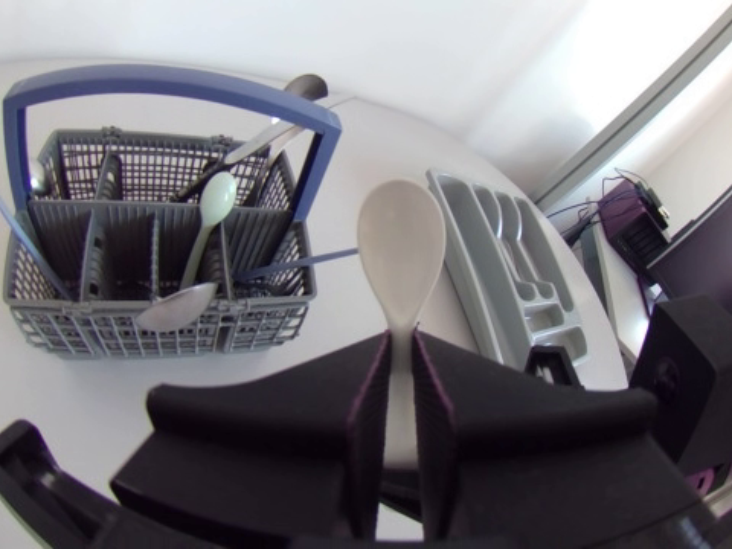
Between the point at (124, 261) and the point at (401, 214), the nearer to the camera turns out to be the point at (401, 214).
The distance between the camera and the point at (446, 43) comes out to five hundred eighty millimetres.
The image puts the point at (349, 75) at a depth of six hundred four millimetres.
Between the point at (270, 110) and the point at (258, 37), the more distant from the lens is the point at (258, 37).
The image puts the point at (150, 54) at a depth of four hundred fourteen millimetres.
